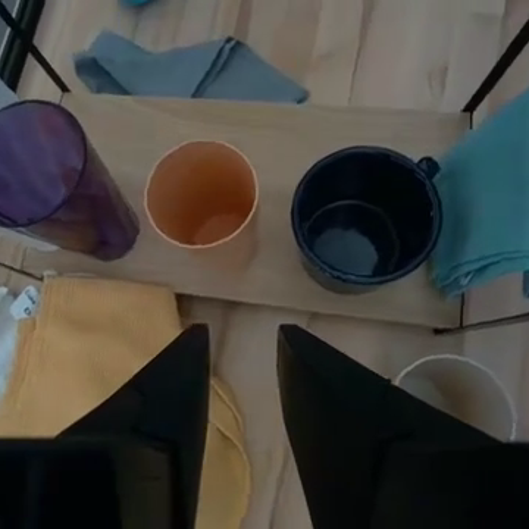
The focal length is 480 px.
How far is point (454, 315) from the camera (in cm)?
38.7
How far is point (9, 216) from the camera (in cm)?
32.3
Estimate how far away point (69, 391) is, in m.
0.41
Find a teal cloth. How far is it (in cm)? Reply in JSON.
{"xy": [507, 178], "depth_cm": 29.6}
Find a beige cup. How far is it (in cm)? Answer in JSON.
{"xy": [445, 379], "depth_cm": 37.6}
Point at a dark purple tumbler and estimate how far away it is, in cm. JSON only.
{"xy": [37, 184], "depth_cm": 36.0}
